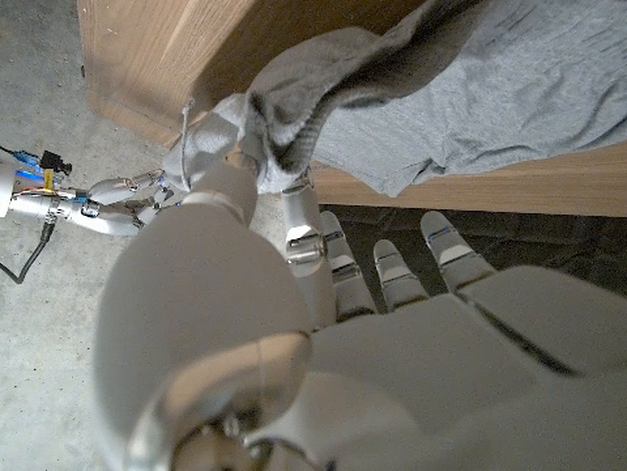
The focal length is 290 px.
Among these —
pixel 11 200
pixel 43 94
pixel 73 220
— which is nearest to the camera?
pixel 11 200

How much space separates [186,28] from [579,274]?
2.128 feet

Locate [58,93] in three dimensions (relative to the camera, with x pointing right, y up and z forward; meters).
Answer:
(-0.728, 0.372, 0.748)

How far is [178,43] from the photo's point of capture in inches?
14.57

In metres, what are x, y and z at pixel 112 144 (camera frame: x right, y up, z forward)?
(-0.621, 0.259, 0.830)

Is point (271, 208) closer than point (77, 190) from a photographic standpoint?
No

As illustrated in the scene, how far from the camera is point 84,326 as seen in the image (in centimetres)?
81.0

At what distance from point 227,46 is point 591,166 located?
1.484ft

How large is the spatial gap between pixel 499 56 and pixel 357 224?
2.127ft

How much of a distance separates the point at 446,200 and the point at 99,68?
2.359 feet

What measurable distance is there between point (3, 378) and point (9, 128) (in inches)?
25.42

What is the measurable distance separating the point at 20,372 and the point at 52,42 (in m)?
0.873

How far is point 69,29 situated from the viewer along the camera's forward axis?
763 mm

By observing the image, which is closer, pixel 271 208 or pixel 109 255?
pixel 109 255

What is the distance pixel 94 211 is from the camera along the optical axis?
1.355ft

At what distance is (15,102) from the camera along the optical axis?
69.3 centimetres

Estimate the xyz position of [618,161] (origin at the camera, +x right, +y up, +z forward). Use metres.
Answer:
(0.332, 0.073, 0.377)

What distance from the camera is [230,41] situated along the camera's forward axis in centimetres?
34.0

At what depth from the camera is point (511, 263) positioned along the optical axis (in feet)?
1.892

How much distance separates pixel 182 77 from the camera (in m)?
0.450

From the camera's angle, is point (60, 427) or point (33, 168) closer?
point (33, 168)

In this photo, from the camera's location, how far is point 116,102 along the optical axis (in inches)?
25.66

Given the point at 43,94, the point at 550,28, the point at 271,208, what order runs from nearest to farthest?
the point at 550,28
the point at 43,94
the point at 271,208
